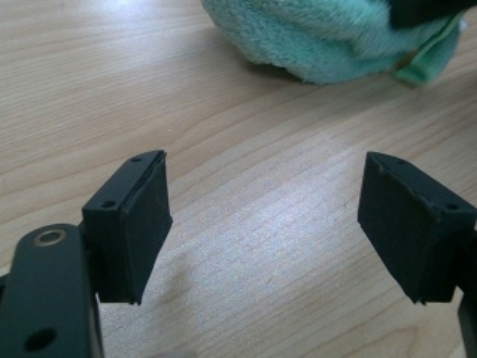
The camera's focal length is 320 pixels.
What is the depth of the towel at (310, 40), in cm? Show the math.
True span ≈ 12.3 cm
Endpoints: (229, 39), (454, 43)
Span in the image = √((454 - 229)² + (43 - 39)²) = 225 px
Distance from the camera = focal length × true span / span in the image = 320 × 12.3 / 225 = 17.5 cm
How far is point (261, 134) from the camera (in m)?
0.165
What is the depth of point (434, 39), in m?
0.171
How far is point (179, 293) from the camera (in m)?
0.122
